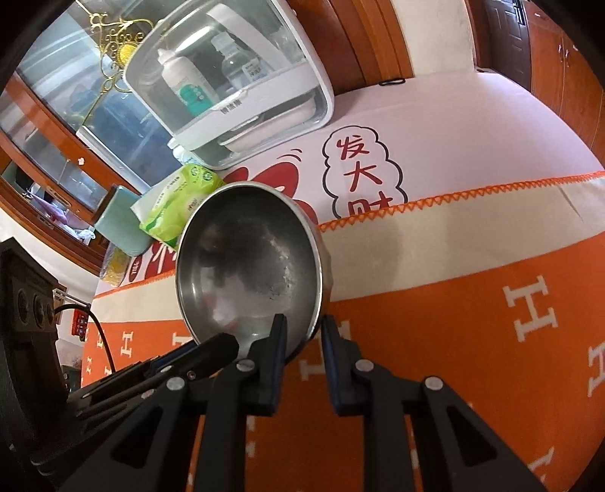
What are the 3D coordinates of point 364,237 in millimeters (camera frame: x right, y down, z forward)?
(54, -20, 200)

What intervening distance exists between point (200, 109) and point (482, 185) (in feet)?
1.295

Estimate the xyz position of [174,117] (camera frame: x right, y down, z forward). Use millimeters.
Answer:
(-206, -229, 274)

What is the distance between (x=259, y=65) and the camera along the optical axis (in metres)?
0.219

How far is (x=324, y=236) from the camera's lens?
0.219 m

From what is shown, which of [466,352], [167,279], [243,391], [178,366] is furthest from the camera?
[167,279]

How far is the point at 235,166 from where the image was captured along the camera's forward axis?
36.5cm

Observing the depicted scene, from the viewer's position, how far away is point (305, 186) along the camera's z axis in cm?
26.5

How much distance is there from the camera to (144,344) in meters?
0.266

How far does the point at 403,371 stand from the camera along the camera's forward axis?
0.453ft

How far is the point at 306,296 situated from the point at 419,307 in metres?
0.087

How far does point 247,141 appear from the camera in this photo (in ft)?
1.059

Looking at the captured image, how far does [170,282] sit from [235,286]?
20.0 cm

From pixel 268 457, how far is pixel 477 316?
201 millimetres

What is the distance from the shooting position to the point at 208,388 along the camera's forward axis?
2.72 inches

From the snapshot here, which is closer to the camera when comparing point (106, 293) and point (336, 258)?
point (336, 258)

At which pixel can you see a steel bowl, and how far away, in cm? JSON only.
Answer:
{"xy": [250, 261], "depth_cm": 15.6}

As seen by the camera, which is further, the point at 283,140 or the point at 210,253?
the point at 283,140
